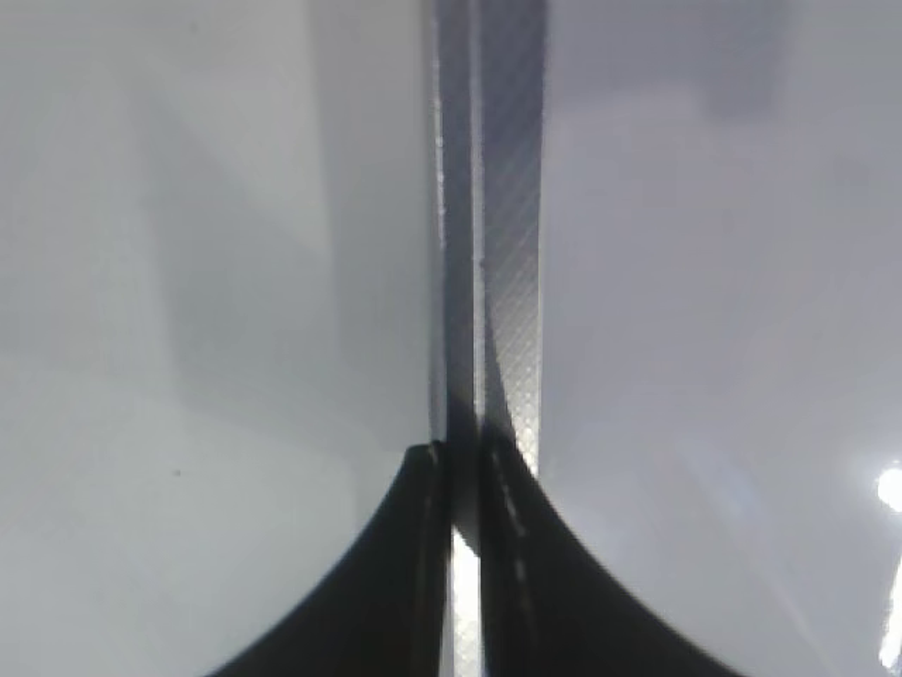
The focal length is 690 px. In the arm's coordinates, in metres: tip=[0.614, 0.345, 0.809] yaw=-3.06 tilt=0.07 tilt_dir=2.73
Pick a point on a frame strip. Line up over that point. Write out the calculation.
Frame strip: at (508, 284)
Going straight down, the gripper lands at: (461, 446)
Offset right in the picture ≈ 0.008 m
Offset up in the picture ≈ 0.033 m
Picture right, in the arm's axes = (cos(yaw), sin(yaw)) = (cos(-3.06), sin(-3.06)) = (-0.997, -0.082)
Picture up, in the arm's axes = (-sin(yaw), cos(yaw)) = (0.082, -0.997)
Move = offset right × picture right + offset up × picture up = 0.008 × (-0.997, -0.082) + 0.033 × (0.082, -0.997) = (-0.005, -0.034) m
Target = tip + move = (0.614, 0.345) + (-0.005, -0.034) = (0.609, 0.311) m
Distance to move = √((-0.005)² + (-0.034)²) = 0.034 m
Already lined up (within 0.02 m)? 0.034 ≥ 0.02, so no
